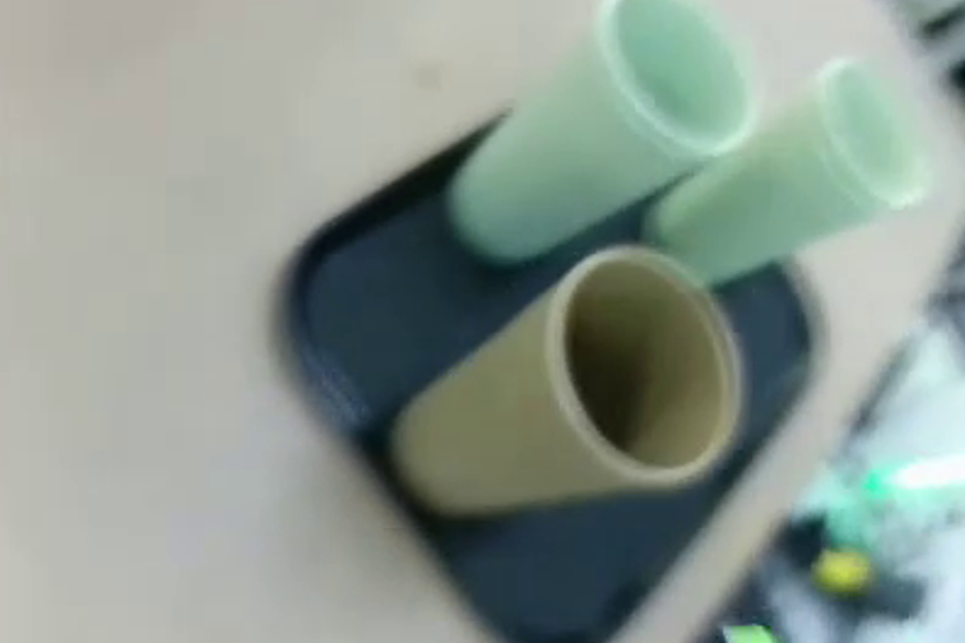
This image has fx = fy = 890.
Which of the brown cup at (x=604, y=392) or the green cup at (x=538, y=167) has the larger y coordinate if y increases upward in the image?
The green cup.
Cropping slivers off the image's upper edge, which object is lost sooner, the brown cup at (x=604, y=392) or the green cup at (x=538, y=167)?
The green cup.
